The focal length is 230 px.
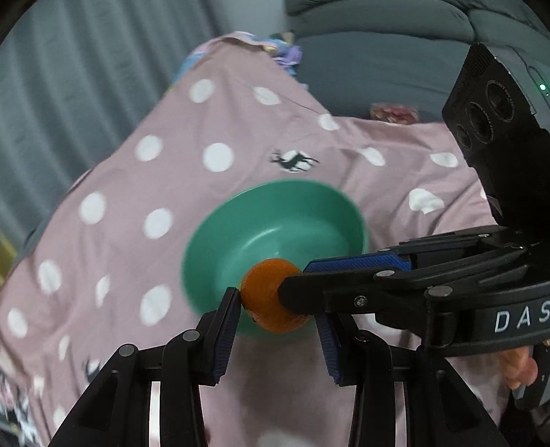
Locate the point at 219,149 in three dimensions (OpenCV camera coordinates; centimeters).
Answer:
(-13.0, -17.4, 49.4)

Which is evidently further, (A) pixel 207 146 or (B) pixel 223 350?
(A) pixel 207 146

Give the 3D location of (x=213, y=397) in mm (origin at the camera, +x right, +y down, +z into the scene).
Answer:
(-67, 182, 178)

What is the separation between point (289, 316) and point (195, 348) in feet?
0.170

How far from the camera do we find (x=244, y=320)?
0.226m

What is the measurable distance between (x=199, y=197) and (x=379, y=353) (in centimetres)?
46.9

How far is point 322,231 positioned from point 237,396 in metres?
0.230

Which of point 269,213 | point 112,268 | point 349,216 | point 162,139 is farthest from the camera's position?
point 162,139

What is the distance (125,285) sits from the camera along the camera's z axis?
1.147ft

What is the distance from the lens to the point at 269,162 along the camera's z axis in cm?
49.8

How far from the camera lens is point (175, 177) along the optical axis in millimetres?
475

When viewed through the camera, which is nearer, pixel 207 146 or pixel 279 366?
pixel 279 366

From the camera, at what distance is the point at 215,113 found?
48.6 centimetres

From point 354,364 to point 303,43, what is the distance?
34.50 inches

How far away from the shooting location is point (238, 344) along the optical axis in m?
0.225

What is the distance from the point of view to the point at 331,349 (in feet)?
0.230

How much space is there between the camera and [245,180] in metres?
0.487

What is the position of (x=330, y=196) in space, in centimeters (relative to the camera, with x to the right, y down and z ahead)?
(6.6, -3.2, 26.2)

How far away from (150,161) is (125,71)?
0.643 m

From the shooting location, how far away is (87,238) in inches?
14.80

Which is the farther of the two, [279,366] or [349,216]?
[349,216]

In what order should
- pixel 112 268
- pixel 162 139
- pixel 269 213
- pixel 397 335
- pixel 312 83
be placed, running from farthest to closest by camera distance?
pixel 312 83, pixel 162 139, pixel 112 268, pixel 269 213, pixel 397 335

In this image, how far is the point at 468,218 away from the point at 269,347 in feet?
1.100
